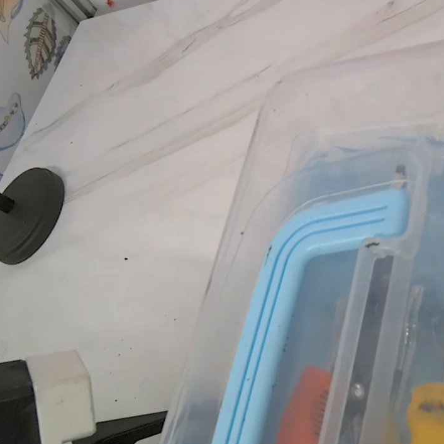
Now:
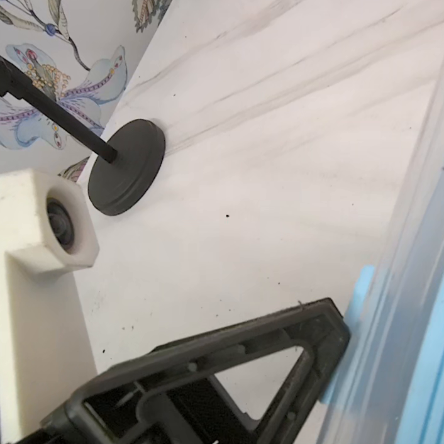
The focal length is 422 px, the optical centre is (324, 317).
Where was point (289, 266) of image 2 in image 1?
[185, 303]
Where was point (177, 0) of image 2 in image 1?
[72, 47]
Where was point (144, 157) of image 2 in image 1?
[42, 205]
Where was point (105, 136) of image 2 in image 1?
[1, 185]
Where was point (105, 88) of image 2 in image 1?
[1, 135]
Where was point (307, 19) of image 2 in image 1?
[193, 71]
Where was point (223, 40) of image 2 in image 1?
[117, 89]
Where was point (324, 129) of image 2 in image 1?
[210, 173]
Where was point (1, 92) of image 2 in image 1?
out of view
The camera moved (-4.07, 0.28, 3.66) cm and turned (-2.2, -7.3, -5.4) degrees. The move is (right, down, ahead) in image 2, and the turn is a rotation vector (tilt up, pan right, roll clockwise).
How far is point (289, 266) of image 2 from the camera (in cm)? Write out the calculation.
Match in image 1: (185, 303)
Lens distortion: small
Corrected for the turn = (185, 303) rotated by (2.2, 7.3, 5.4) degrees = (245, 277)
Shift in x = 245 - 289 = -44 px
Pixels from centre = 245 - 324 = -79 px
Depth = (focal length * move right - pixels from centre * move ahead) / shift = (422 * (-4.07) - (-79) * 3.66) / (-44) = (-1717.54 - (-289.14)) / (-44) = -1428.4 / (-44) = 32.5 cm
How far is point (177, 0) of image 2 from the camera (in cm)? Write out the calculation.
Match in image 1: (72, 47)
Lens distortion: small, but non-square pixels can throw off triangulation
Depth by eye ~ 58.3 cm
